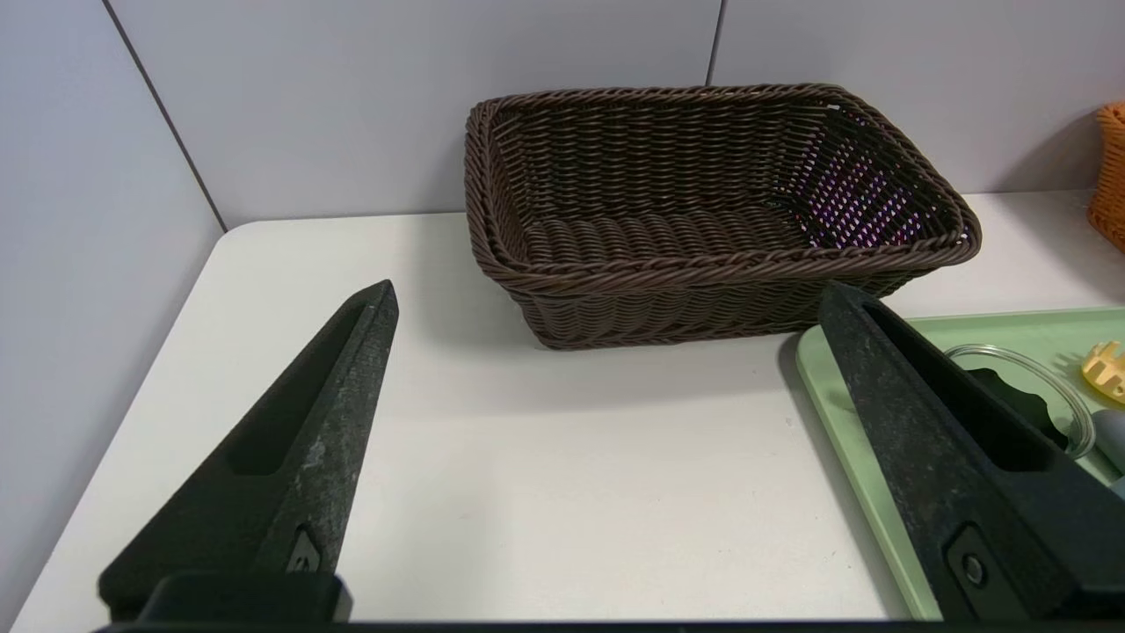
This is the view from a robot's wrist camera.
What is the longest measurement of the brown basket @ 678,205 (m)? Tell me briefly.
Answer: The true length of the brown basket @ 678,205, not its pixel size, is 0.298 m.
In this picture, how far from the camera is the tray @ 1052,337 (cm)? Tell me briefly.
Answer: The camera is separated from the tray @ 1052,337 by 39.1 cm.
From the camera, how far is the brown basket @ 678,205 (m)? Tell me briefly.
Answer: The depth of the brown basket @ 678,205 is 0.478 m.
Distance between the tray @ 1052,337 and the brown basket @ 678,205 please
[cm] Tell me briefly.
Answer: As the crow flies, the tray @ 1052,337 to the brown basket @ 678,205 is 28.0 cm.
